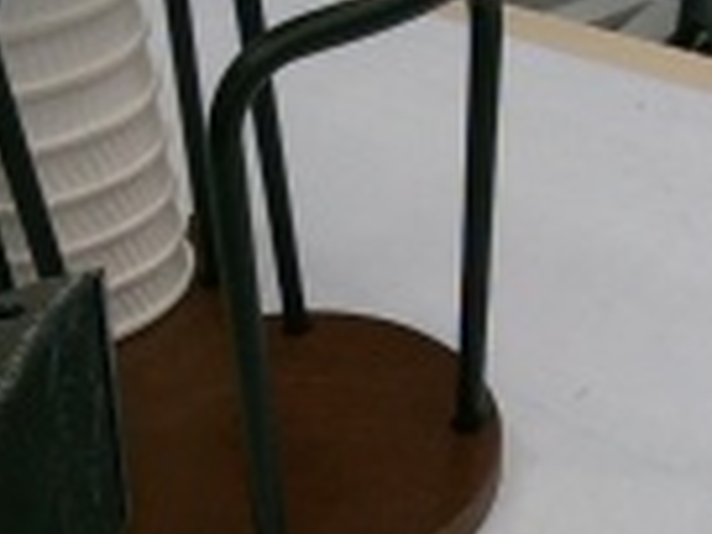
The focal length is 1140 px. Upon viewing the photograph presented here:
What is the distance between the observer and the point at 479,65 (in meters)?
0.229

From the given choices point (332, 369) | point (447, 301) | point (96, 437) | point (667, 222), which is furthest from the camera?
point (667, 222)

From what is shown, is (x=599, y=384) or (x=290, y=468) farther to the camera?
(x=599, y=384)

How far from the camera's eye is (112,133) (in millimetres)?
294

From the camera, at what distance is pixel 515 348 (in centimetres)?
32.2

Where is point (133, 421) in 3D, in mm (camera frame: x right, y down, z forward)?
(-56, 39, 286)

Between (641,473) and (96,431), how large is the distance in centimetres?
20.0

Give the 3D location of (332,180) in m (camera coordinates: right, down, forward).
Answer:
(-0.008, -0.030, 0.417)

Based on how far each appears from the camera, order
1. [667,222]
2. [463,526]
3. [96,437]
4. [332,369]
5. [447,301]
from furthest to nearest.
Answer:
[667,222] > [447,301] > [332,369] > [463,526] > [96,437]

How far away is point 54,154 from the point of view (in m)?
0.286

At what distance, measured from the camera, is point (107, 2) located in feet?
0.930

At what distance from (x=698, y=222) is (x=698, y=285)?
1.55 inches

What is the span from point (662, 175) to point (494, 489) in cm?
17.9

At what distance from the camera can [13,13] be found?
0.881 ft

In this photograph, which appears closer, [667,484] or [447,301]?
[667,484]

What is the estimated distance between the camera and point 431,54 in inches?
20.21

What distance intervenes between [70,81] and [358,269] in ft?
0.391

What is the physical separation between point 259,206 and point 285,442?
0.455 feet

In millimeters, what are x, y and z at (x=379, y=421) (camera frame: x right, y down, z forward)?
(6, 39, 281)

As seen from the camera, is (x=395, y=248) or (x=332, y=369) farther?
(x=395, y=248)

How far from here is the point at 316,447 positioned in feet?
0.896

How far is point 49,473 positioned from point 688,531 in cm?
20.0

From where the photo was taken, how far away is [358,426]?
0.280 meters
